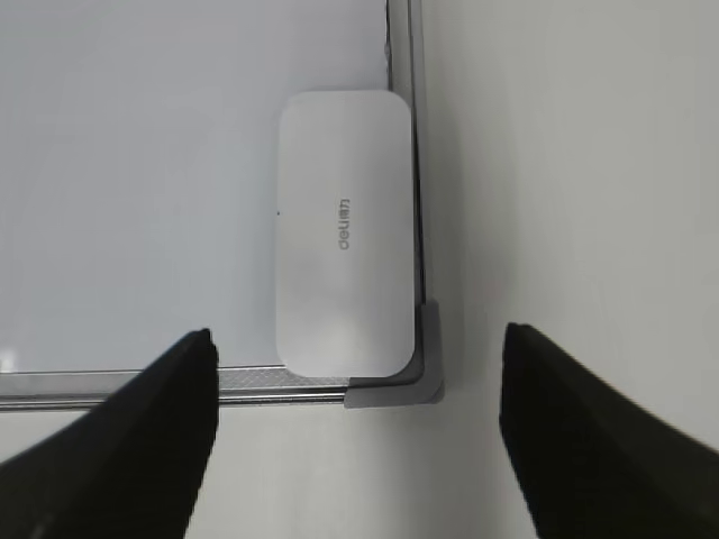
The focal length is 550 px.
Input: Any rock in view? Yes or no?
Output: no
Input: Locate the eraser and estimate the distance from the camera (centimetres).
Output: (x=343, y=230), 24.9 centimeters
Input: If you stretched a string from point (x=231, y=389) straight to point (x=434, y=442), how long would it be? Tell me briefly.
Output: About 10.0 centimeters apart.
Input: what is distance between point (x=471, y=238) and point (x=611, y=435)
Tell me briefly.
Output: roughly 20.2 centimeters
